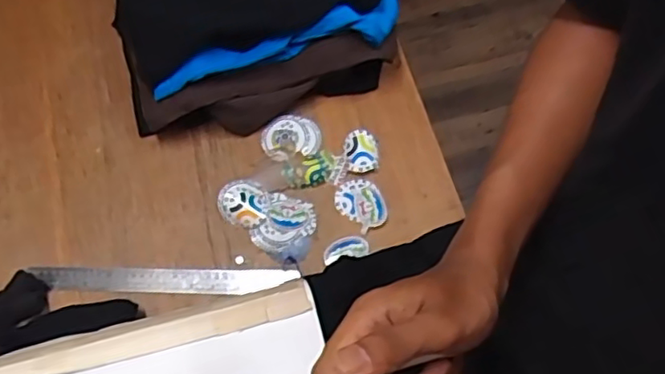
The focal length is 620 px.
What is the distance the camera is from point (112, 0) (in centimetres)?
90.9

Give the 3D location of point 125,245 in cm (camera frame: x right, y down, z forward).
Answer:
(-25.0, 7.1, 74.5)

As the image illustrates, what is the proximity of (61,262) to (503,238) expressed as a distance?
21.97 inches

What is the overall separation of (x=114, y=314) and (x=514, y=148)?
0.493 m

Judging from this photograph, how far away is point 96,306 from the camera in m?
0.704

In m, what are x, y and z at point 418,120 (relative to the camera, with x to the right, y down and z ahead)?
(0.114, -0.087, 0.813)

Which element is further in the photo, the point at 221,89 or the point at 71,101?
the point at 71,101

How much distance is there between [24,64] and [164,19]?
0.236 m

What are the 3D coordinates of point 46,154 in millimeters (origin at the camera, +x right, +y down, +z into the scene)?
(-371, -42, 802)

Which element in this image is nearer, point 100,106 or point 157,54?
point 157,54

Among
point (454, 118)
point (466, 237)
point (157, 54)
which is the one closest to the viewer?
point (466, 237)

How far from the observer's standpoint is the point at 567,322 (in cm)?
42.8

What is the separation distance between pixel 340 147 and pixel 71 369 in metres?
0.419

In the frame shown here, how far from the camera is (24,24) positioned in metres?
0.867

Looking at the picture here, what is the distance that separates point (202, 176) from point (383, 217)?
234 millimetres

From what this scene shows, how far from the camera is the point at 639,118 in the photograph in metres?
0.350

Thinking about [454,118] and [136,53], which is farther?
[454,118]

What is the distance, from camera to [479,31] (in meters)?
1.814

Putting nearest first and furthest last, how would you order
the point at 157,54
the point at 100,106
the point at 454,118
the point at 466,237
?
the point at 466,237
the point at 157,54
the point at 100,106
the point at 454,118

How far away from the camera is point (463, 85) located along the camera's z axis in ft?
5.690

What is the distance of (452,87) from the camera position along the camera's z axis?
172.4 centimetres

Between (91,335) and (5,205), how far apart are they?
0.307 m

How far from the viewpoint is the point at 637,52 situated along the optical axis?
36.0 centimetres
